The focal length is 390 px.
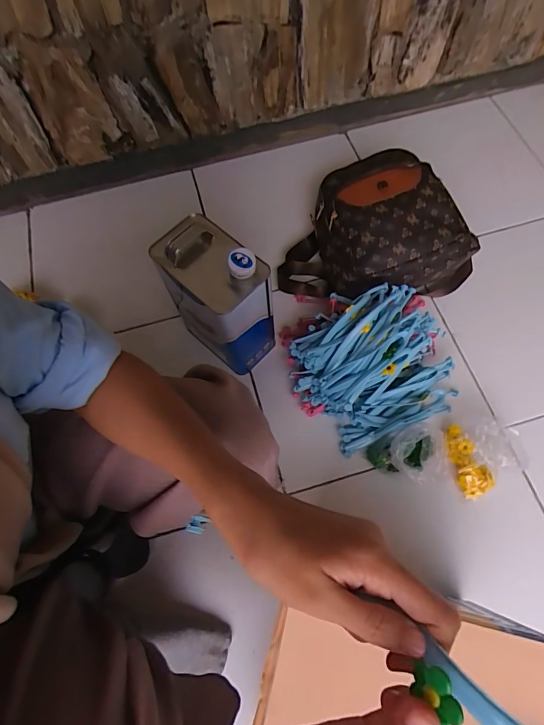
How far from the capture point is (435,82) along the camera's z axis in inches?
35.62

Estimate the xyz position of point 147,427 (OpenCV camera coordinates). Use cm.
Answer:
(-8.8, 4.6, 27.4)

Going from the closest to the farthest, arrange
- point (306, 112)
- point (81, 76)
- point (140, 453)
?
point (140, 453) < point (81, 76) < point (306, 112)

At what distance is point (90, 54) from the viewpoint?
2.245ft

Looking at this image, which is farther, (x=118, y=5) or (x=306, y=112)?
(x=306, y=112)

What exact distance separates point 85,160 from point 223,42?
0.364m

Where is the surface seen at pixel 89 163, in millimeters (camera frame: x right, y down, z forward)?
(-391, -427, 835)

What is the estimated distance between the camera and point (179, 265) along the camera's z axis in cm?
56.3

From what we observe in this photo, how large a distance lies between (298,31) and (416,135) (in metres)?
0.387

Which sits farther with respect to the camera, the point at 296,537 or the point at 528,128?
the point at 528,128

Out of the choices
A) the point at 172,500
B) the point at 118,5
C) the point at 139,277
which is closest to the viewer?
the point at 172,500

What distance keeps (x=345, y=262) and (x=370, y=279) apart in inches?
2.25

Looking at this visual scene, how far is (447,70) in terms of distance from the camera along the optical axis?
2.962ft

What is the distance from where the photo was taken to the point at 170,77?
737mm

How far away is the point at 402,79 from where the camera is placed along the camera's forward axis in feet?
2.925

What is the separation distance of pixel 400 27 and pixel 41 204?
849 mm

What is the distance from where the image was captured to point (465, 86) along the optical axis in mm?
940

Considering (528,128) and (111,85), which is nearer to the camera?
(111,85)

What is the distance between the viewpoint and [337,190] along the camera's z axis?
741 mm

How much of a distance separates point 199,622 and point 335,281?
609mm

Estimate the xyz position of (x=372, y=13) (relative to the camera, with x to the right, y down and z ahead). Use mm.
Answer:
(194, -672, 749)

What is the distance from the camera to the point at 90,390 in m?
0.310

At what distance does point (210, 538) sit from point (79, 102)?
0.828m
